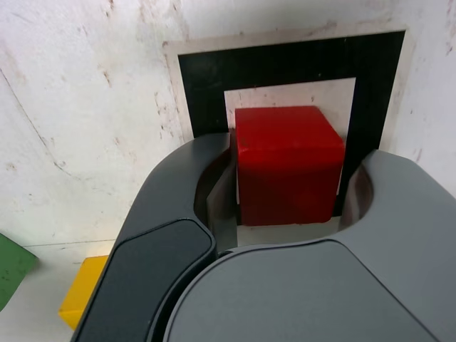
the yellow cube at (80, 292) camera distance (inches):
6.8
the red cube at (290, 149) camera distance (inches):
4.0
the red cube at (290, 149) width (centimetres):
3.9
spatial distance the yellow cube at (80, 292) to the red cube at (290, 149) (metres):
0.159
